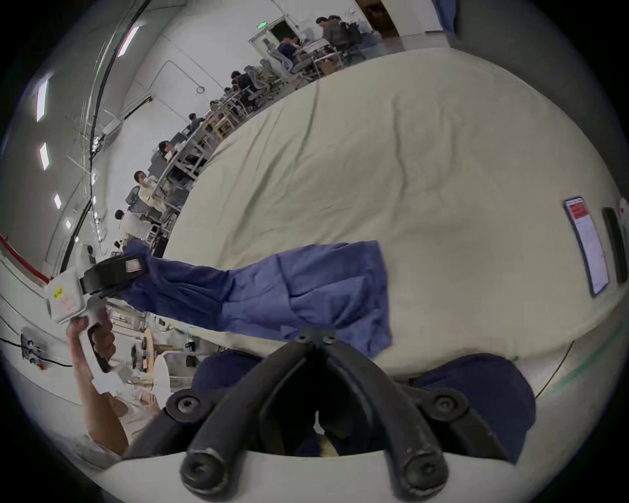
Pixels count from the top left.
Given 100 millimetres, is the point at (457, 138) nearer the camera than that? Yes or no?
No
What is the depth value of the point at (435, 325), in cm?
18.8 centimetres, roughly.
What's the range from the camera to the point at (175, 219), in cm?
The depth is 246.8 centimetres.
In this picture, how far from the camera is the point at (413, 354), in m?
I'd estimate 0.187 metres.
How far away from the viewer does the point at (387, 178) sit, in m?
That's 0.309 metres.
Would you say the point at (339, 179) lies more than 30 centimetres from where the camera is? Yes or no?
Yes
